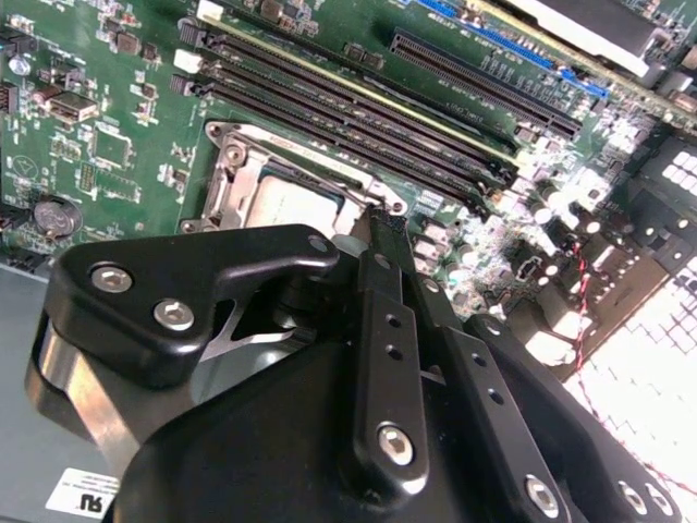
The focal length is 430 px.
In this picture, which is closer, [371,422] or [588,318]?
[371,422]

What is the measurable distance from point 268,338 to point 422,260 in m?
0.14

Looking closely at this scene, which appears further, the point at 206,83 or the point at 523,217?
the point at 523,217

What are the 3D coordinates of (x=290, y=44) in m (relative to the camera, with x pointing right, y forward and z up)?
(-0.024, 0.176, 0.088)

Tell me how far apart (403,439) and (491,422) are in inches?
0.78

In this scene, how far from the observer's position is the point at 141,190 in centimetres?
21.8

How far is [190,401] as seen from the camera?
71mm

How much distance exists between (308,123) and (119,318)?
14.6 cm

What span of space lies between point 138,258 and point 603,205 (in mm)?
215

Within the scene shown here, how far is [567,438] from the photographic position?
0.300 ft

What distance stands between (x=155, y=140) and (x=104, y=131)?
0.97 inches

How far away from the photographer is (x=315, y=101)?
0.19 m

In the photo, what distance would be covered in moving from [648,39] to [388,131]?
4.03 inches

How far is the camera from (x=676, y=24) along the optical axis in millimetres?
170

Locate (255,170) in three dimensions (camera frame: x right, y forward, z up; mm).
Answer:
(-43, 202, 42)

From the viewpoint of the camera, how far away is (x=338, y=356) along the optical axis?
0.284ft

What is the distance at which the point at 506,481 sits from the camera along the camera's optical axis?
2.55 inches

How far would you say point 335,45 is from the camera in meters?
0.18

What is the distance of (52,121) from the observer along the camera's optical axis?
0.20 m

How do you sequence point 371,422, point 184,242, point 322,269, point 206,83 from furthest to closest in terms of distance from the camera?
point 206,83 → point 322,269 → point 184,242 → point 371,422

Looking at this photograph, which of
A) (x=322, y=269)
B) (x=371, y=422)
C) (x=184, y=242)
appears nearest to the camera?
(x=371, y=422)

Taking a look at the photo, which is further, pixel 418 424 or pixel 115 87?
pixel 115 87

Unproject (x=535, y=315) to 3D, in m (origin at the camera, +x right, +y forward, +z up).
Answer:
(0.101, 0.232, -0.030)
